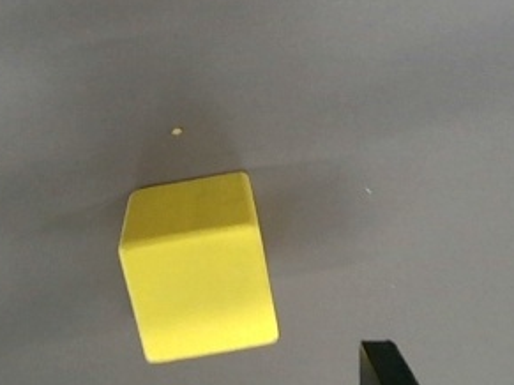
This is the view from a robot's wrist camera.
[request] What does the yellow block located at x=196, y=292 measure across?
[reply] 49 millimetres.
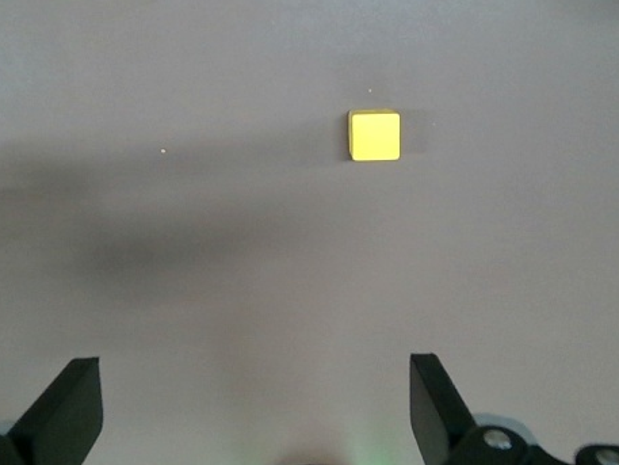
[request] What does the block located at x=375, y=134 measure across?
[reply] 56 millimetres.
